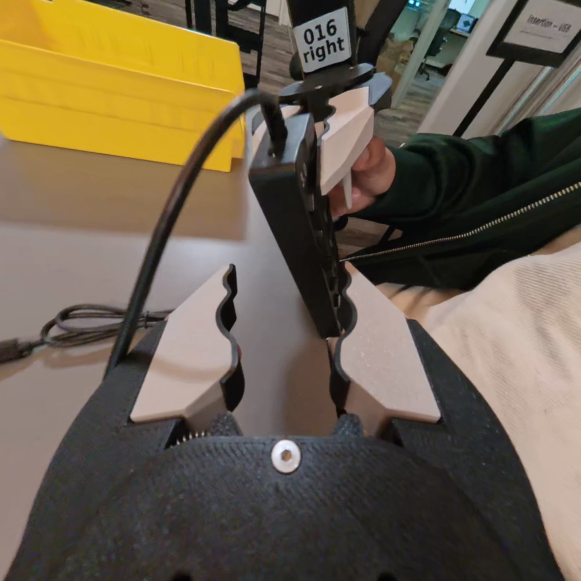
what is distance of point (510, 25) to the camera
0.513 meters
camera to point (304, 136) longer than camera to point (154, 77)?
no
Calculate the distance from point (371, 117) to point (510, 25).
0.730 meters
